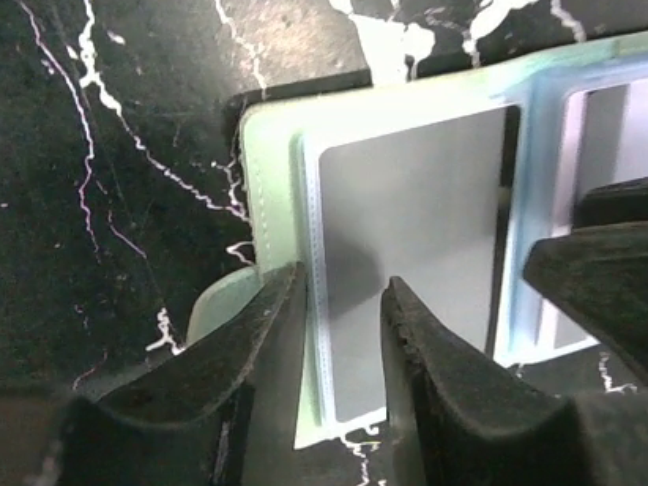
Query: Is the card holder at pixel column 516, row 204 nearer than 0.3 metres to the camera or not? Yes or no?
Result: yes
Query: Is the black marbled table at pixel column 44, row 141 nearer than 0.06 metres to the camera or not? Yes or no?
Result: no
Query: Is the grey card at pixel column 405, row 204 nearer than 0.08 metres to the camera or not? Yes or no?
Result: no
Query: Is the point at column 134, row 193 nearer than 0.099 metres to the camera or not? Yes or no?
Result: no
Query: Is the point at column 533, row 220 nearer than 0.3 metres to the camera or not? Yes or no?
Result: yes
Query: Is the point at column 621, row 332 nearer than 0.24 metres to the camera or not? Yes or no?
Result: yes
